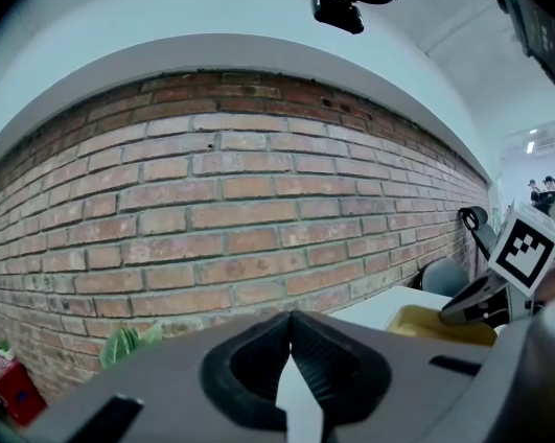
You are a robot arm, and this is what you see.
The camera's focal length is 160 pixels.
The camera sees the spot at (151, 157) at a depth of 30 centimeters.
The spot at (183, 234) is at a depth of 30 centimeters.
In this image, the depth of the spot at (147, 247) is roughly 28 centimeters.
